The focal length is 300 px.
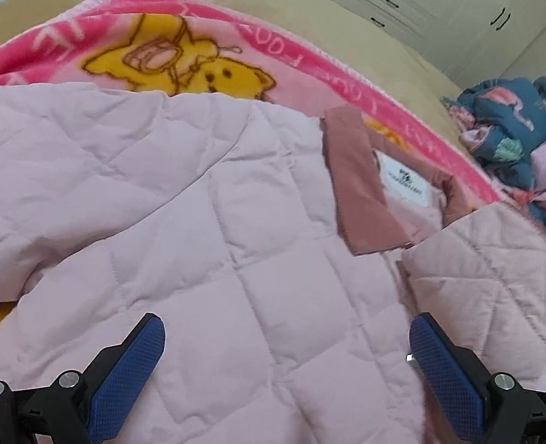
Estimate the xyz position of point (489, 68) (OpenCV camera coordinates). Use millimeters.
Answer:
(1883, -1392, 1886)

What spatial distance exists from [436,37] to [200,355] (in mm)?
2693

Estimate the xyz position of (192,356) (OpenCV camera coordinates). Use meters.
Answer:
(-0.042, 0.068, 0.140)

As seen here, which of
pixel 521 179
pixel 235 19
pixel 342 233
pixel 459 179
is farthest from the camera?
pixel 521 179

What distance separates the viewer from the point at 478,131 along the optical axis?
0.665 m

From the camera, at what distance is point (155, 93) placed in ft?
0.717

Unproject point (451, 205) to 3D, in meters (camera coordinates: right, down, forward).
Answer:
(0.226, -0.023, 0.335)

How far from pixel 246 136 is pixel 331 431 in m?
0.222

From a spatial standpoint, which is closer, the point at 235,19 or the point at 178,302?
the point at 178,302

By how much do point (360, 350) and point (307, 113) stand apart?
28.2cm

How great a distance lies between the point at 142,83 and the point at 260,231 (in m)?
0.204

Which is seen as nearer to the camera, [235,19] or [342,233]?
[342,233]

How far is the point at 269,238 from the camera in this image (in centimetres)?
20.3

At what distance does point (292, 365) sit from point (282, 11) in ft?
2.649

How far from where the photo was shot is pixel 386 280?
0.231 metres

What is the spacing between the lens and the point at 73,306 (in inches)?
4.74

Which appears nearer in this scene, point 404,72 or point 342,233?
point 342,233

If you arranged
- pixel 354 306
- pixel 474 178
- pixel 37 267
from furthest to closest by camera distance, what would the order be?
pixel 474 178 → pixel 354 306 → pixel 37 267

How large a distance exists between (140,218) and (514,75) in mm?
2981

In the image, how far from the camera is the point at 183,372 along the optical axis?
133 millimetres

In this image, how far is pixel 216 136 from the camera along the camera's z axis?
0.737 ft

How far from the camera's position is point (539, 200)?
0.670 metres

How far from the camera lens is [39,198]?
0.128 metres
